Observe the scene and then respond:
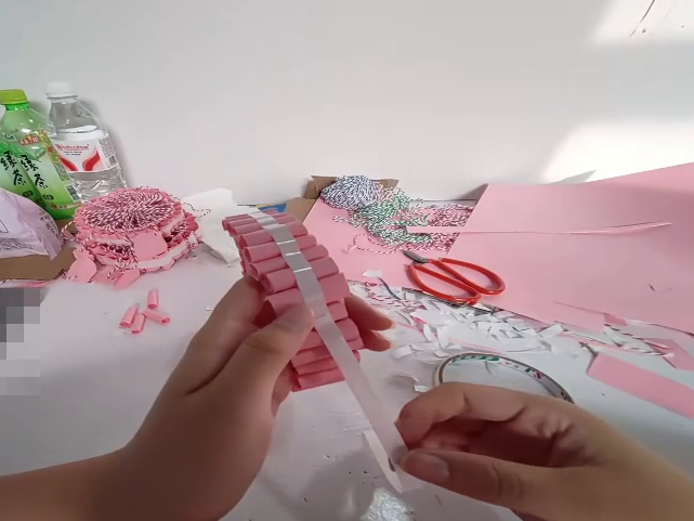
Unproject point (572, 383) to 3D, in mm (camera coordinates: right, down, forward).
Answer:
(159, 122, 307)

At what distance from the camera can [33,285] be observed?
0.978ft

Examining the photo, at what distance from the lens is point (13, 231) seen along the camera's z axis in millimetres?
287

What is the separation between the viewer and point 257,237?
0.141 metres

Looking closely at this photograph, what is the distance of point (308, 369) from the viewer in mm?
143

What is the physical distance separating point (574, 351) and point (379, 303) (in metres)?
0.155

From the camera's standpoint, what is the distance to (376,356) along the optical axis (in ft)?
0.971

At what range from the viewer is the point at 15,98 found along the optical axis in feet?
1.047

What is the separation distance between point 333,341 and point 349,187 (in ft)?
1.319

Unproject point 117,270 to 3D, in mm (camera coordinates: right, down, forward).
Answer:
(-244, 13, 324)

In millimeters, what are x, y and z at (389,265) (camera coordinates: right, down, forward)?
(43, 7, 416)

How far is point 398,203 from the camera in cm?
53.3

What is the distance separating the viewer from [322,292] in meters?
0.138

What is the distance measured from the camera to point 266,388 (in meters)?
0.101
